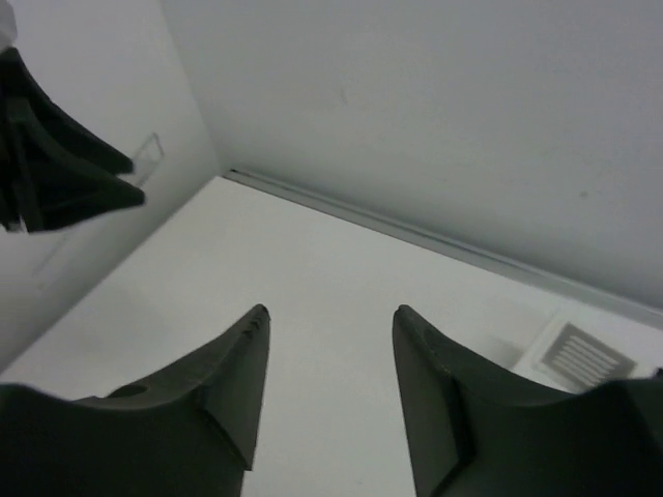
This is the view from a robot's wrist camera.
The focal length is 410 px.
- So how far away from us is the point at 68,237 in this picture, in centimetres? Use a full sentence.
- The z-distance from the camera to the point at 68,237 is 74.2 centimetres.
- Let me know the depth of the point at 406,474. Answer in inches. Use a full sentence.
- Seen from the camera, the point at 406,474 lies at a depth of 19.0 inches.
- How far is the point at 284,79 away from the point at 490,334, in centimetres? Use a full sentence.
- Measured in 3D, the distance from the point at 284,79 to the point at 490,334 is 53.9 centimetres.
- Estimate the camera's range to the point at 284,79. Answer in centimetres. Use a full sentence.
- Seen from the camera, the point at 284,79 lies at a depth of 70.7 centimetres.
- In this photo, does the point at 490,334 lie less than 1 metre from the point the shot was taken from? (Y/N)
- Y.
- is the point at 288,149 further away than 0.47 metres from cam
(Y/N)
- Y.
